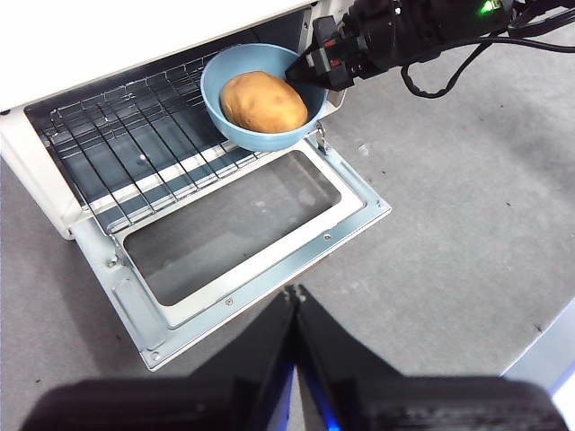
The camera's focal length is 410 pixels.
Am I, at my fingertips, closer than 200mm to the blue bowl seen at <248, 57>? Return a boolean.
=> False
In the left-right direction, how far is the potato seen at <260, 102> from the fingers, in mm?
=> Left 33mm.
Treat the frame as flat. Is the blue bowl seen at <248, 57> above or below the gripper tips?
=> Above.
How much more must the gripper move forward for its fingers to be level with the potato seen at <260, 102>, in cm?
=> 30.7cm.
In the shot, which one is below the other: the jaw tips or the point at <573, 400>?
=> The point at <573, 400>.
